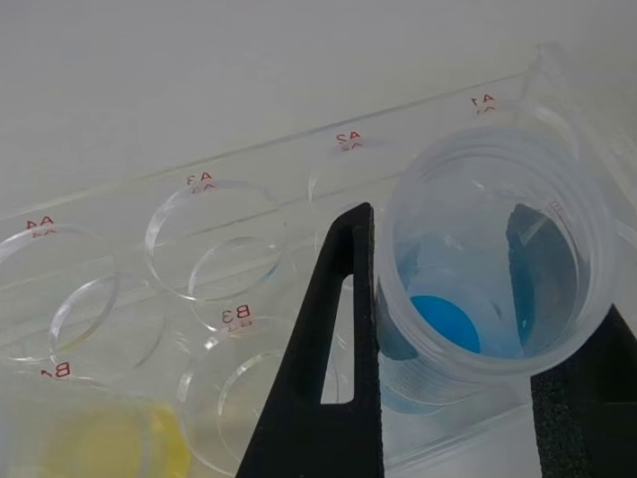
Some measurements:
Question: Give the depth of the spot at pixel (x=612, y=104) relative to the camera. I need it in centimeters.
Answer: It's roughly 24.4 cm from the lens.

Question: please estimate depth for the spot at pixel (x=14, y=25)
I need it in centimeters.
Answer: Its depth is about 28.4 cm.

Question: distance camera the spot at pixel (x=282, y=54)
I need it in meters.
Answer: Roughly 0.268 m from the viewpoint.

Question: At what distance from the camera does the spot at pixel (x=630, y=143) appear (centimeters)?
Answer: It's about 23.2 cm away.

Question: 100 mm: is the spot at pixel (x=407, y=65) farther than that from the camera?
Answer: yes

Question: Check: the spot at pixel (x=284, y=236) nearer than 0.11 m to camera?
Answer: no

